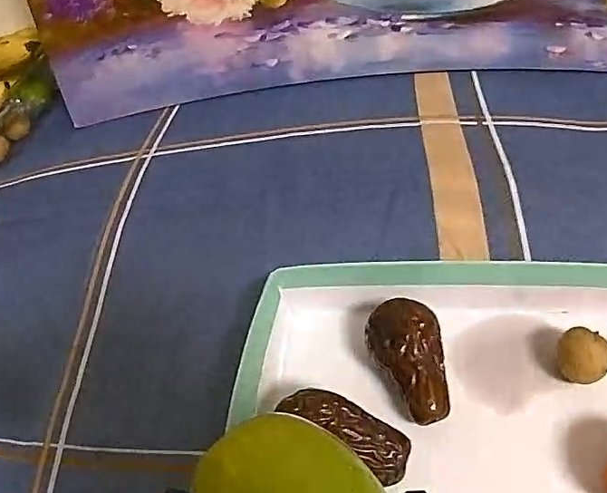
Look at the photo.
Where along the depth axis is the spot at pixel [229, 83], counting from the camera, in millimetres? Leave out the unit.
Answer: 424
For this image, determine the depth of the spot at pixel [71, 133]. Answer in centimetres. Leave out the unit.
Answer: 45.2
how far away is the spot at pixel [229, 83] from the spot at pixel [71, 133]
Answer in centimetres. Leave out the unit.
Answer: 14.8
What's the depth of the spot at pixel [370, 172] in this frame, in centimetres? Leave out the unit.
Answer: 32.5
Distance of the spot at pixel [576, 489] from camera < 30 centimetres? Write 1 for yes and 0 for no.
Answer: 1
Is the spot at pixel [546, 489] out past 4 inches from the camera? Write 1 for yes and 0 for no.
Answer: 1
